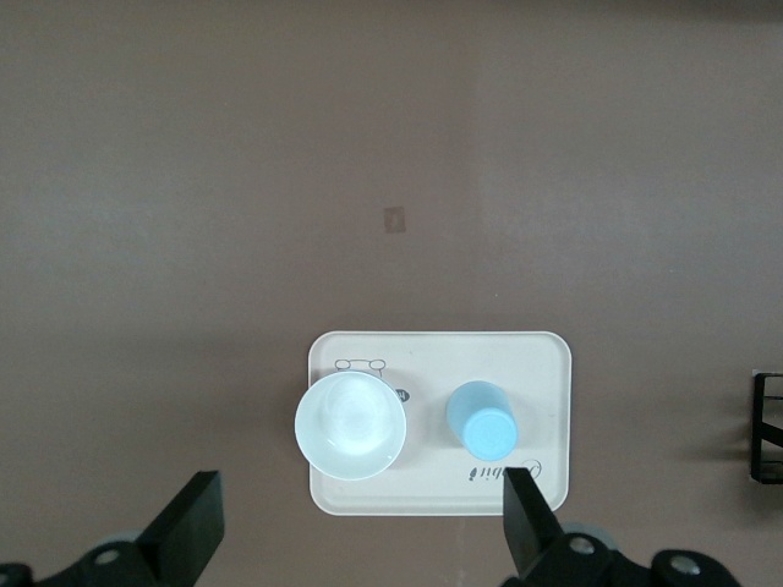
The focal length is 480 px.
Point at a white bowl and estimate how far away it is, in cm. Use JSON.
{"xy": [349, 424], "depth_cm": 54.6}
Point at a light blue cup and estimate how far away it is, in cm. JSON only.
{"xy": [480, 416], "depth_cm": 47.3}
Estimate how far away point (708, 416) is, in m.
0.562
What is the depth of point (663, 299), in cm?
55.5
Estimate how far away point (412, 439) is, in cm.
56.4
